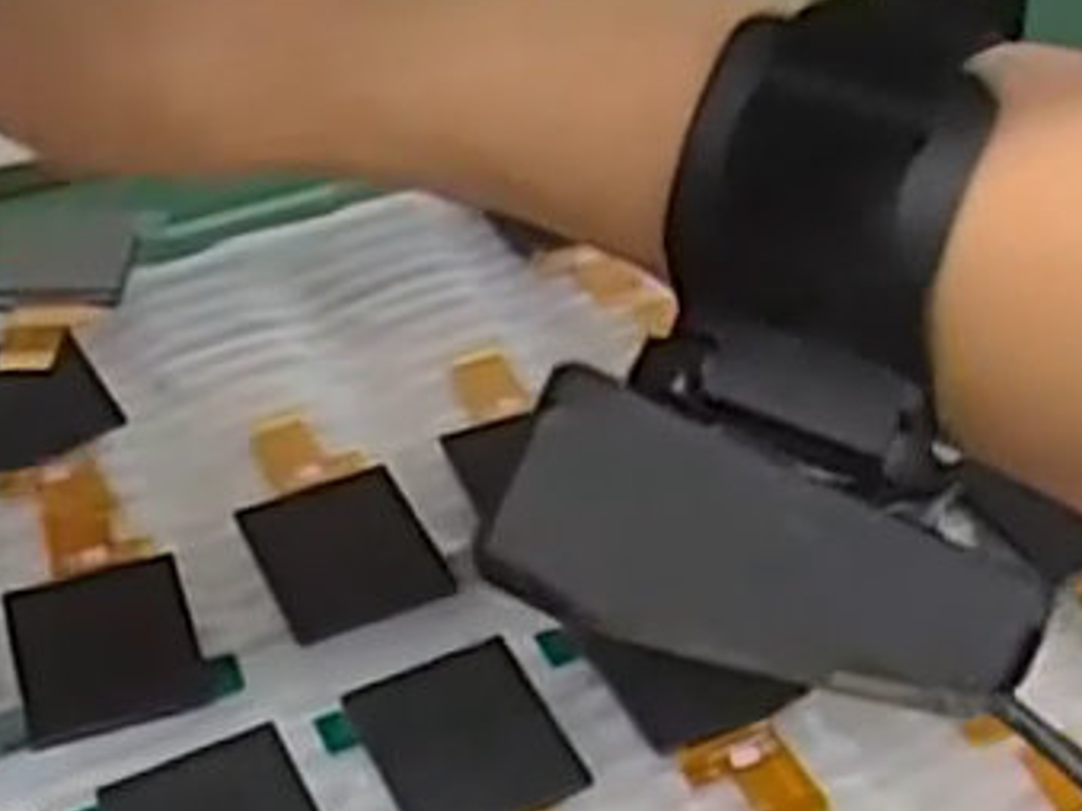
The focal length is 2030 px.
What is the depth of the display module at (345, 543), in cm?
34.5
